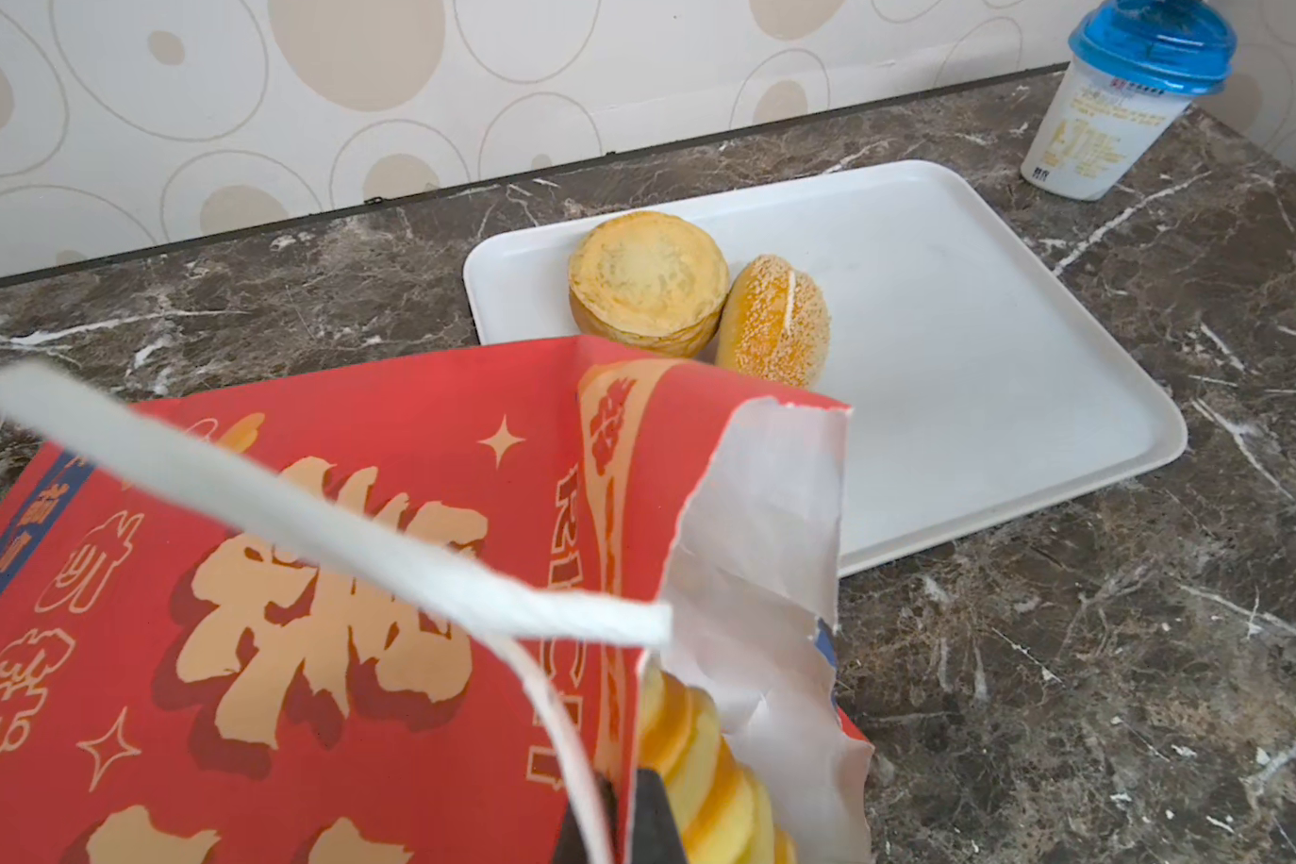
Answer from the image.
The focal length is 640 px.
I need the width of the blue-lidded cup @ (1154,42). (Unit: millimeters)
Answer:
approx. 89 millimeters
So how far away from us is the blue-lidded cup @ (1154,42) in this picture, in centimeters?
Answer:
approx. 41 centimeters
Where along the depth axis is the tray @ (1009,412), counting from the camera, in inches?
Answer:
approx. 15 inches
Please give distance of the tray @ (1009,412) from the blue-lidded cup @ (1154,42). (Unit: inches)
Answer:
approx. 10 inches
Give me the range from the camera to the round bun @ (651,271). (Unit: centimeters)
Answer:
approx. 35 centimeters
